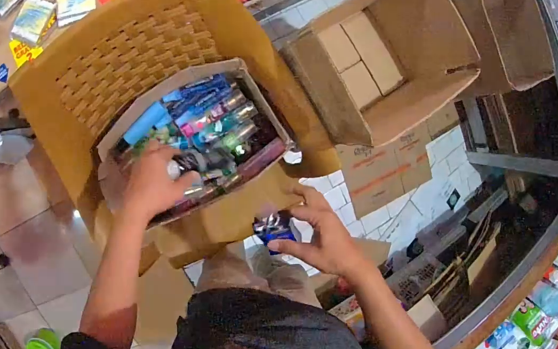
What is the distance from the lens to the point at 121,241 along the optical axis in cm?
39.3

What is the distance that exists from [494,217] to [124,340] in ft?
4.931

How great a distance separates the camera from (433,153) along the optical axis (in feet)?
5.073

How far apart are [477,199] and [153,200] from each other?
69.91 inches

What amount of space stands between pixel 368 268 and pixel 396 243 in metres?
1.235

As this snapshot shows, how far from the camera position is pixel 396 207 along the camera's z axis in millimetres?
1513

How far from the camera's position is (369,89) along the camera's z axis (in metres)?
0.943

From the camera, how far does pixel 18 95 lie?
42.7 cm

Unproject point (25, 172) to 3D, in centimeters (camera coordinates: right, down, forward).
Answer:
(-107.1, 0.8, 109.2)

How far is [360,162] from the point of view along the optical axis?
4.692 ft

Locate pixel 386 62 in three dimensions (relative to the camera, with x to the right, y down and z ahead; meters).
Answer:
(0.343, -0.328, 0.926)

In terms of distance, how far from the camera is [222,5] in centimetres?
54.4

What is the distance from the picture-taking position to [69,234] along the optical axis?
1.131 m

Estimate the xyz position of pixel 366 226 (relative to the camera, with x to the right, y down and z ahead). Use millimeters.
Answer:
(420, 243, 1492)

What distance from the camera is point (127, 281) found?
391mm
